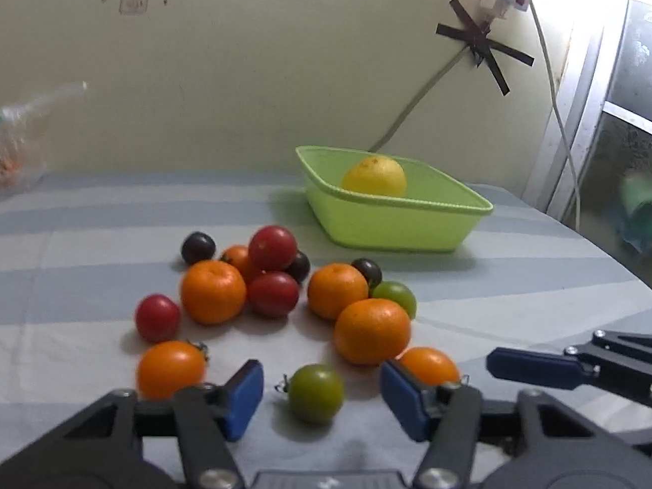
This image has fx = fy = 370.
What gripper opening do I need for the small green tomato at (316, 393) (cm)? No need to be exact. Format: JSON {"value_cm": 3}
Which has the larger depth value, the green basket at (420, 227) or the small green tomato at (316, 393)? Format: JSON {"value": "green basket"}
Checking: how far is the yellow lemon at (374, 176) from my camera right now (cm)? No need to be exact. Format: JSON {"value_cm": 34}
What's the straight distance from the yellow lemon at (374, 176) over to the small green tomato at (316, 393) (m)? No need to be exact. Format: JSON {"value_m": 0.24}
